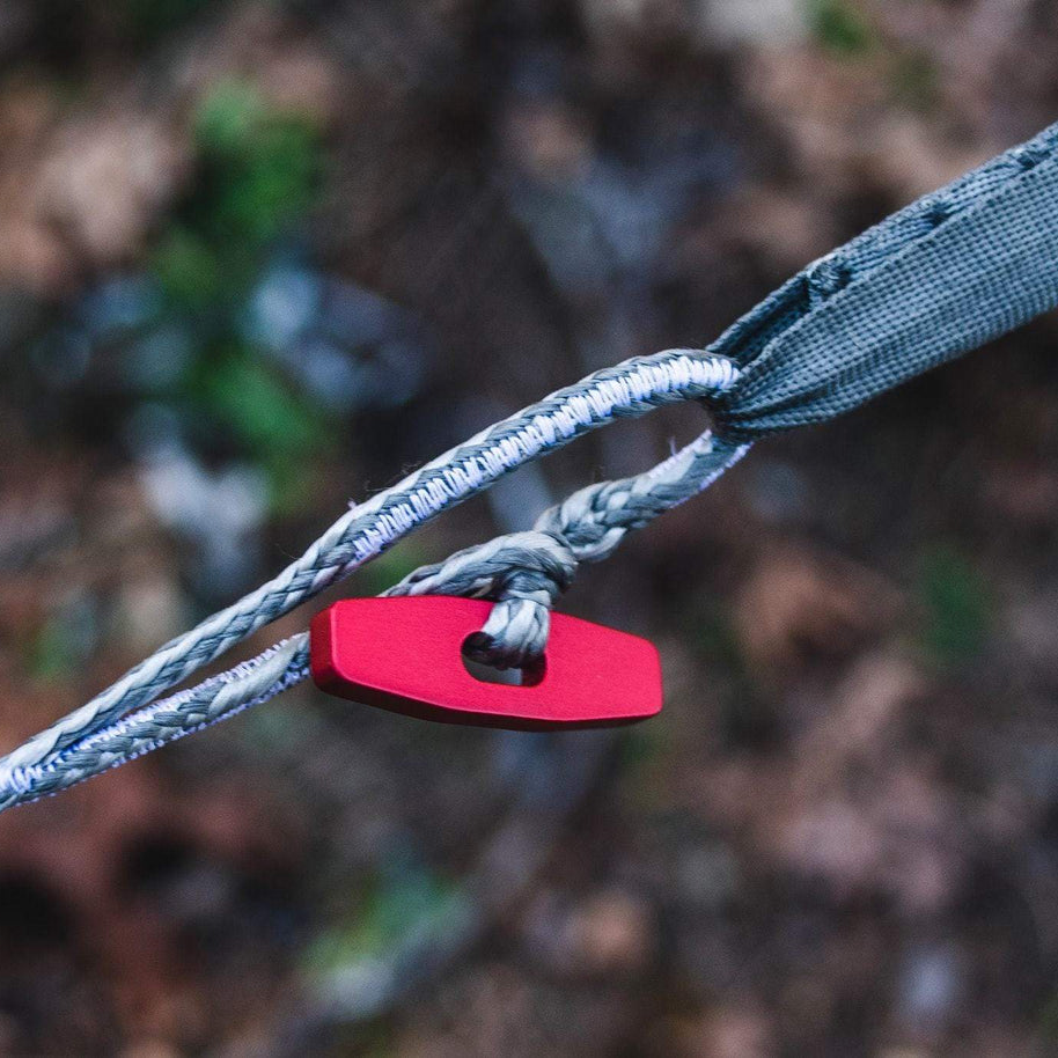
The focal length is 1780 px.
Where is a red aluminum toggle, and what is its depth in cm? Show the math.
Location: (453, 693)
Edges: (310, 644), (662, 691)
Size in the image = √((662 − 310)² + (691 − 644)²) = 355 px
Real size ≈ 3.8 cm
Depth = focal length × real size / size in the image = 1780 × 3.8 / 355 = 19.1 cm
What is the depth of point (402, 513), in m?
0.19
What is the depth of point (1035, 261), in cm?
19.8
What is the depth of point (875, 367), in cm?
20.0
